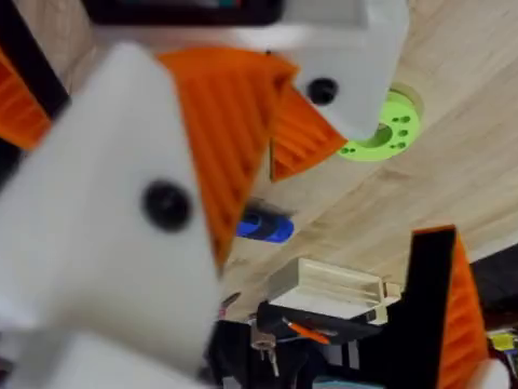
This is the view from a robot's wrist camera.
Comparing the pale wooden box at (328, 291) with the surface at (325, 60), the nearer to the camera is the surface at (325, 60).
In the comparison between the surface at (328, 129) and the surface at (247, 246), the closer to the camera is the surface at (328, 129).
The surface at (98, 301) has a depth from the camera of 7 centimeters.
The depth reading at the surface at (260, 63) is 13 centimeters.
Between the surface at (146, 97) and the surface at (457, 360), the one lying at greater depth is the surface at (457, 360).
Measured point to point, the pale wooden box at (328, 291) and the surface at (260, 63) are 62 centimeters apart.
